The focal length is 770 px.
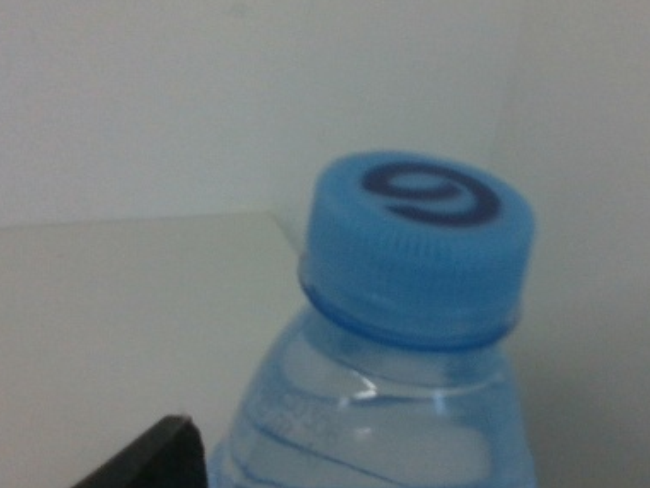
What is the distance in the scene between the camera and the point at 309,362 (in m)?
0.373

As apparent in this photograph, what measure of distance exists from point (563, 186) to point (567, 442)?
149mm

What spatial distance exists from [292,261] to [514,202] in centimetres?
14.6

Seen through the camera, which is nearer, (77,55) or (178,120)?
(77,55)

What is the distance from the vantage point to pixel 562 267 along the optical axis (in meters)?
0.436

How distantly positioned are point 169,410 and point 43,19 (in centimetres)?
19.0

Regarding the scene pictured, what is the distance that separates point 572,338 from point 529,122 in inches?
5.18

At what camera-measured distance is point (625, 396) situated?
0.388 m

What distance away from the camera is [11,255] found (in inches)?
15.90

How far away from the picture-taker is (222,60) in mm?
410

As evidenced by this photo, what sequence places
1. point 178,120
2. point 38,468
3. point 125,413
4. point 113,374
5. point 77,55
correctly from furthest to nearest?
1. point 178,120
2. point 77,55
3. point 113,374
4. point 125,413
5. point 38,468

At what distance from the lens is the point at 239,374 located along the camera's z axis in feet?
1.115

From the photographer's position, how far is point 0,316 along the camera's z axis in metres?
0.356

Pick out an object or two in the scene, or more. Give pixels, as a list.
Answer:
- water bottle [389, 388]

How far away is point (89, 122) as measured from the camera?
402 millimetres

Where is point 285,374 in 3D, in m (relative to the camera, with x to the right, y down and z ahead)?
(-0.018, 0.060, 0.354)

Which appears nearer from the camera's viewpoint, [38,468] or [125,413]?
[38,468]

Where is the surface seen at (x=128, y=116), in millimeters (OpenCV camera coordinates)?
(-100, -65, 407)
